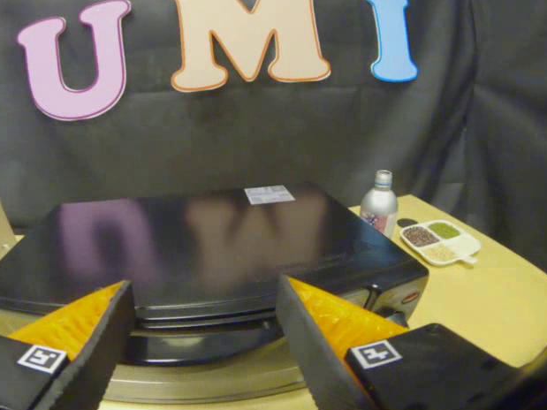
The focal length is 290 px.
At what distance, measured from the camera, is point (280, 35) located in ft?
1.712

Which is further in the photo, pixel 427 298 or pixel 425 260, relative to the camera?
pixel 425 260

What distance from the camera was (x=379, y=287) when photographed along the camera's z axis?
0.169 m

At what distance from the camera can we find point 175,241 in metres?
0.220

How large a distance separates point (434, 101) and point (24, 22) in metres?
1.137

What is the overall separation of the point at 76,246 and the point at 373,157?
2.304ft

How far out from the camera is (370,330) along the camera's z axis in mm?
98

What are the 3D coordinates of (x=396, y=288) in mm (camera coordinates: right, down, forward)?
(82, 63, 171)

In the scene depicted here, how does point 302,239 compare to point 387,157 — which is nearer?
point 302,239

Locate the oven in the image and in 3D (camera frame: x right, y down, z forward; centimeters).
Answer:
[187, 259], at (-5.9, 4.6, 19.8)

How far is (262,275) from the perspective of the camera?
0.184 meters

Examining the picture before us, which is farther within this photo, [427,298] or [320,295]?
[427,298]

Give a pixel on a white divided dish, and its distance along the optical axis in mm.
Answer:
[440,242], 523 mm

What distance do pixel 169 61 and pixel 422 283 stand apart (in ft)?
2.000

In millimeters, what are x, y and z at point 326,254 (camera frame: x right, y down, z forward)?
(39, 42, 206)

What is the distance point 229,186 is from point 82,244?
47.6 centimetres

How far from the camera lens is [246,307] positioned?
15.5cm

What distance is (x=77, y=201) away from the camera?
606mm

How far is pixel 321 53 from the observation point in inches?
22.25
